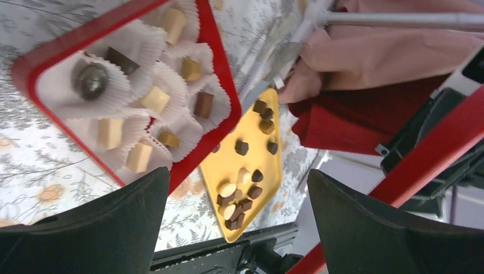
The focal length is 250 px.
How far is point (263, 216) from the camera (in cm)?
67.8
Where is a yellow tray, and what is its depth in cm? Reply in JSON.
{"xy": [221, 165], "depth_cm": 45.0}
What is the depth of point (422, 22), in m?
0.41
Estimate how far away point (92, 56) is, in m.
0.22
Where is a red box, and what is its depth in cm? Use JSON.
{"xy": [34, 62], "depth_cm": 18.0}
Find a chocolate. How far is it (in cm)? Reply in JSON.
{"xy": [91, 81], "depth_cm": 22.5}
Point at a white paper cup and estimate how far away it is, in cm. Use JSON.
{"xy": [221, 105], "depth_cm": 36.3}
